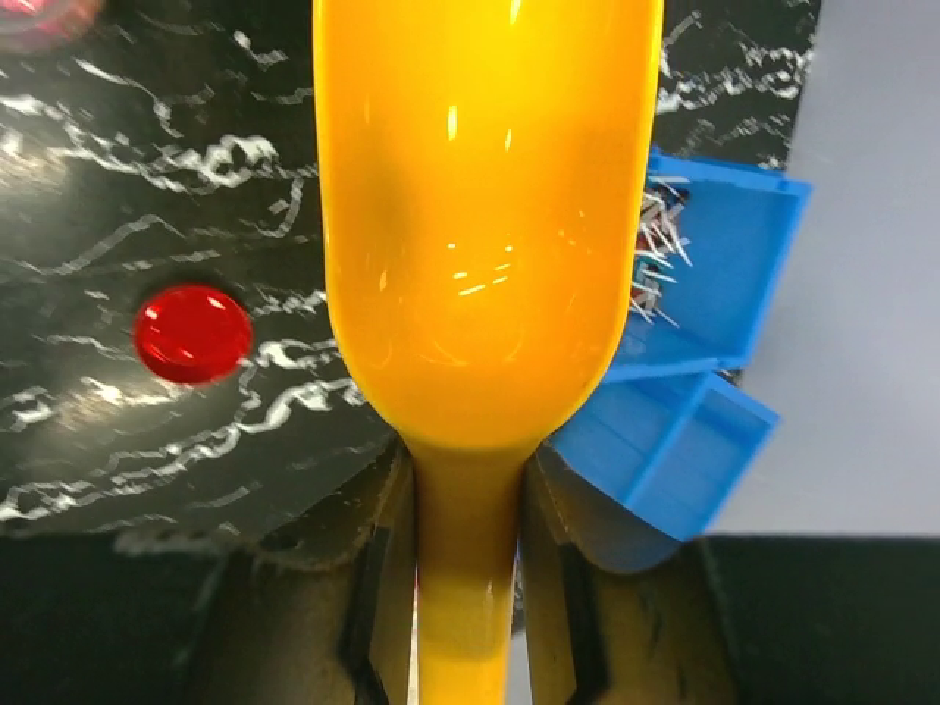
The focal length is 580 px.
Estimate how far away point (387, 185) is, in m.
0.102
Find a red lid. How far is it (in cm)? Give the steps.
Position in the image: (191, 329)
Edge pixels: (192, 285), (192, 384)
Apparent size = 384 - 285 = 99 px
Real size ~ 6.3 cm
Distance from the camera = focal length * real size / apparent size = 580 * 6.3 / 99 = 36.9 cm
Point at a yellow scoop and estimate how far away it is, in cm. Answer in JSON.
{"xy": [485, 125], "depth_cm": 10.0}
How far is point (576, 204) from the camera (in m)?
0.109
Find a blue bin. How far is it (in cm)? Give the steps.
Position in the image: (739, 219)
Edge pixels: (689, 372), (732, 165)
Apparent size = sqrt((732 - 689)**2 + (372 - 165)**2) = 211 px
Real size ~ 15.4 cm
Distance from the camera = focal length * real size / apparent size = 580 * 15.4 / 211 = 42.3 cm
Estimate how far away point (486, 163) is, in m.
0.102
